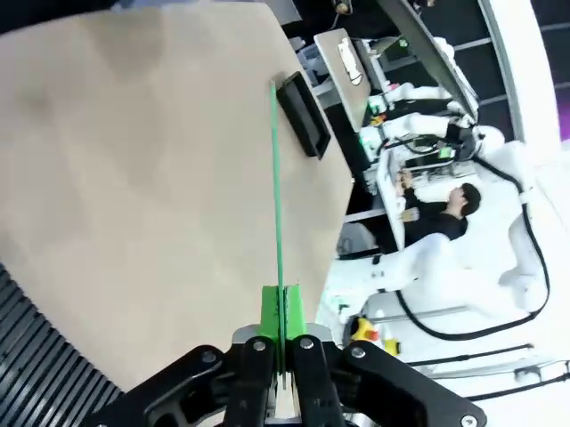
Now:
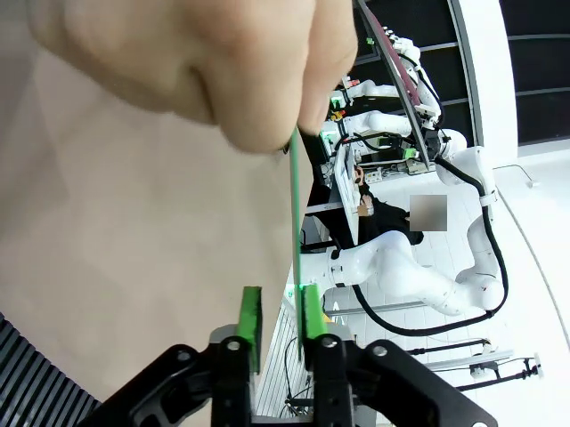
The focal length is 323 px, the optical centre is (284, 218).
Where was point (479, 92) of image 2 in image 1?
[516, 88]
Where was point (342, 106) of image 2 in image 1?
[382, 111]
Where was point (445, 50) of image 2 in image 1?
[480, 47]
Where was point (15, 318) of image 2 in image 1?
[49, 313]
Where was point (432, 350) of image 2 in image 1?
[477, 355]
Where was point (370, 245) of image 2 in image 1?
[411, 249]
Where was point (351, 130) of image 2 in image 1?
[391, 134]
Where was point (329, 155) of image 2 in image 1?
[371, 161]
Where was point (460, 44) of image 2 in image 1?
[494, 40]
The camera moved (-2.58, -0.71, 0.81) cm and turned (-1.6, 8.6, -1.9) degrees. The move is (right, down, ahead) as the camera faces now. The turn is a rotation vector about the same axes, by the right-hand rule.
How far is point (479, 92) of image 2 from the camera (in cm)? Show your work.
In image 1: (516, 88)
Lens distortion: too large to triangulate
Depth by eye: about 298.4 cm
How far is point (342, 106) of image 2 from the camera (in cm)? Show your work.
In image 1: (382, 111)
Lens distortion: too large to triangulate
Depth by eye: about 240.8 cm
